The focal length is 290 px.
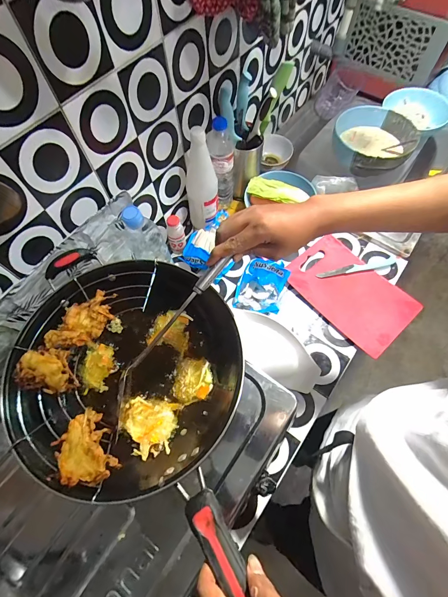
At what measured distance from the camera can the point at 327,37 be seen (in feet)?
2.650

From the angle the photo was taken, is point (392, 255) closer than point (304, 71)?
Yes

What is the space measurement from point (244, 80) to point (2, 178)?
0.497 m

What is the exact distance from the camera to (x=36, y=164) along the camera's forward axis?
397 millimetres

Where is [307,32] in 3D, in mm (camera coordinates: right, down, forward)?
(200, -633, 699)

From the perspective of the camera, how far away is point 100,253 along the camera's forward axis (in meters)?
0.577

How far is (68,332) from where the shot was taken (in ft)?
1.313

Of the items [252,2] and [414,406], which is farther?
[252,2]

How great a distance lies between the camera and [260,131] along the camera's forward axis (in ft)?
2.158

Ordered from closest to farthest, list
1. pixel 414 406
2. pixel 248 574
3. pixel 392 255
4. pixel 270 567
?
pixel 248 574
pixel 414 406
pixel 392 255
pixel 270 567

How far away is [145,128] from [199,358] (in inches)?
15.78

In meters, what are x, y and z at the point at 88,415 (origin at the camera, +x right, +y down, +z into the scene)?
(-0.164, 0.141, 0.354)

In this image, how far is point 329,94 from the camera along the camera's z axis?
2.964 feet

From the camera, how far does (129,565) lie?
393 mm

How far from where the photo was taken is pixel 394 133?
79.4 centimetres

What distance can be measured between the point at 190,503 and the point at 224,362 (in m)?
0.184

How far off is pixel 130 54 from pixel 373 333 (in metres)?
0.659

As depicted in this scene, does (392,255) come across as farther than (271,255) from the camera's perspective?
Yes

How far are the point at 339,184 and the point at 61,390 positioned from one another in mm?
766

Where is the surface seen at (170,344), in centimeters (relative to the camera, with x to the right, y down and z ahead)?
(-8.7, 7.5, 47.7)

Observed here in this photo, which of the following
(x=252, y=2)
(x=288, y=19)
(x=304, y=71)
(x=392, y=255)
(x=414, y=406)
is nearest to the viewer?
(x=414, y=406)

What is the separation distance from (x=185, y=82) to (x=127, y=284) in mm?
371

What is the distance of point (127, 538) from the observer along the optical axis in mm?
404
